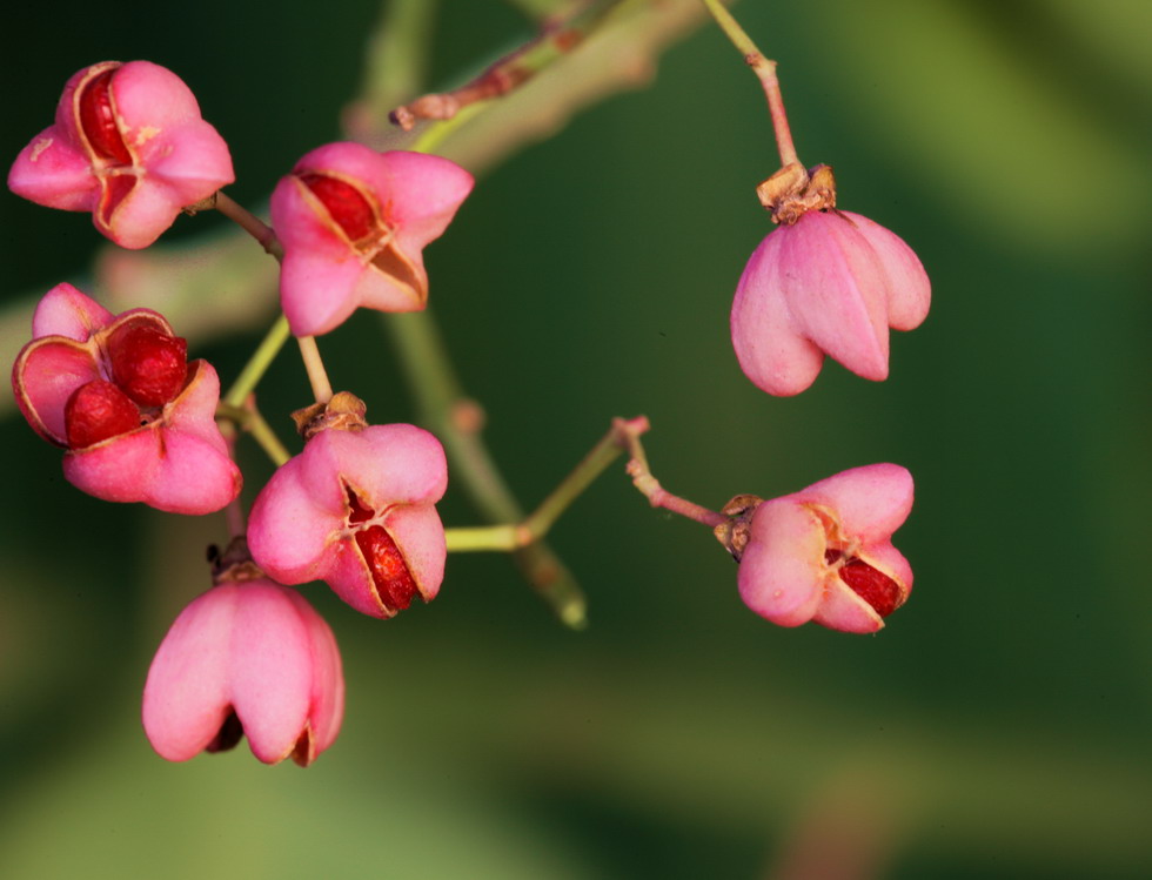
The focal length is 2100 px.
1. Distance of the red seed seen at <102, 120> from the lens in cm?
12.2
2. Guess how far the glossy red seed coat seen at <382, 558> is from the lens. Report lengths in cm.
12.0
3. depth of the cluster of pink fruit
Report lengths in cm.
12.0
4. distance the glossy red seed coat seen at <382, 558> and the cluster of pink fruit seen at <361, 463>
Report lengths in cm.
0.6
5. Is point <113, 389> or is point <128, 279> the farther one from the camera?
point <128, 279>
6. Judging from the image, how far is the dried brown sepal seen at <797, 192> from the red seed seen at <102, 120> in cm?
4.2
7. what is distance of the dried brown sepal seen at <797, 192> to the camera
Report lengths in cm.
12.8
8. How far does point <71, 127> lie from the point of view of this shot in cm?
12.2
